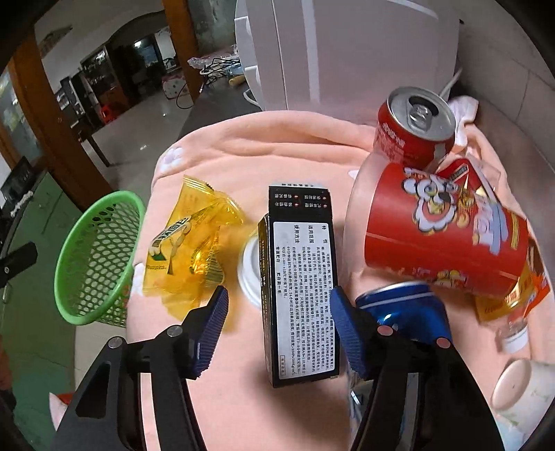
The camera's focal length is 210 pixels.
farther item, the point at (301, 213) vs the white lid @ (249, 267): the white lid @ (249, 267)
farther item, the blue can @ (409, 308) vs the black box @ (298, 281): the black box
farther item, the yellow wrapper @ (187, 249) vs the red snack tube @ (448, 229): the yellow wrapper
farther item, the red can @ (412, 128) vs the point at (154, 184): the point at (154, 184)
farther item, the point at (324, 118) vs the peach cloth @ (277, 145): the peach cloth @ (277, 145)
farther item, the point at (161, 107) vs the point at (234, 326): the point at (161, 107)
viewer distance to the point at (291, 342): 10.6 cm
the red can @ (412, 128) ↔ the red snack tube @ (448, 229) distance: 7.0 cm
